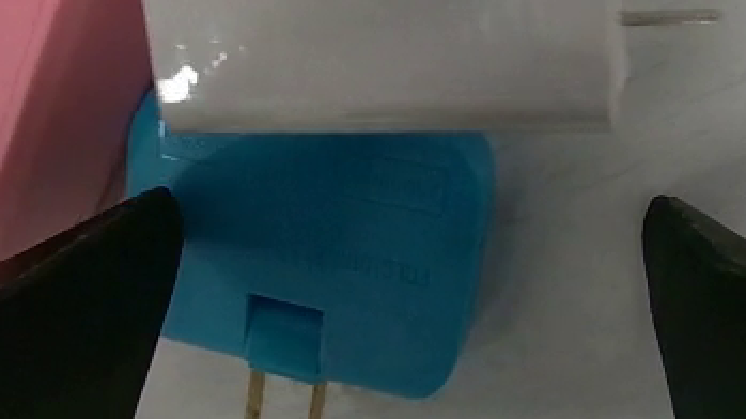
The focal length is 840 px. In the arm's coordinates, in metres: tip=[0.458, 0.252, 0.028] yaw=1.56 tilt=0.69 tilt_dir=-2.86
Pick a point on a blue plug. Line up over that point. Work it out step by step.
Blue plug: pixel (332, 249)
Where the gripper would land: (409, 217)
Offset right in the image ~ -0.012 m
Offset up in the image ~ -0.004 m
Image right, in the arm's axes = (cos(yaw), sin(yaw)) = (cos(1.56), sin(1.56)) = (0.011, 1.000)
Image up, in the arm's axes = (-sin(yaw), cos(yaw)) = (-1.000, 0.011)
Move = offset right * image right + offset up * image up = -0.012 * (0.011, 1.000) + (-0.004) * (-1.000, 0.011) = (0.004, -0.012) m
New position = tip + move = (0.458, 0.252) + (0.004, -0.012) = (0.462, 0.240) m
Length of the move = sqrt(0.004**2 + (-0.012)**2) = 0.013 m
Lined up already (within 0.02 m)? 0.013 < 0.02, so yes
